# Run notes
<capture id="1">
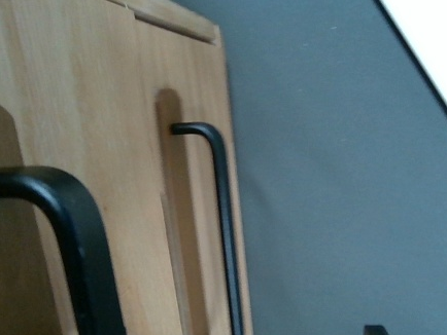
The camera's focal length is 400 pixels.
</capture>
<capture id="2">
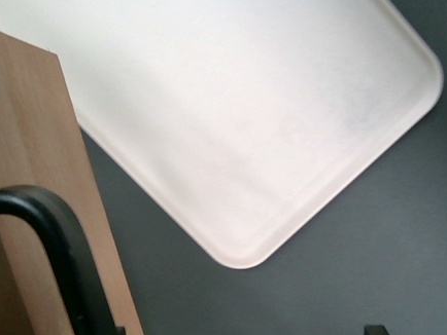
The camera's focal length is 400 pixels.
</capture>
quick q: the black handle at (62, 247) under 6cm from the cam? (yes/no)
No
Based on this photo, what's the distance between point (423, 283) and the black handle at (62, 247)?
36.1cm
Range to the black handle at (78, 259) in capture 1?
11.2cm
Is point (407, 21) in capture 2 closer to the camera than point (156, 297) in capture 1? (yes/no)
No
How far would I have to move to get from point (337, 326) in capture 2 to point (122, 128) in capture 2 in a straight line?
28.3cm
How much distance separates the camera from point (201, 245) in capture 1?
29.0cm
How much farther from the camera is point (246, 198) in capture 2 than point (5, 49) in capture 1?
22.7cm
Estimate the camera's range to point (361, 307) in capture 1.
37.2cm
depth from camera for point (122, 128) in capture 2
37.8cm
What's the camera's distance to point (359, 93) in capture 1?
33.8cm
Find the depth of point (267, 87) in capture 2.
36.1cm
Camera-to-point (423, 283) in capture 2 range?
36.4cm
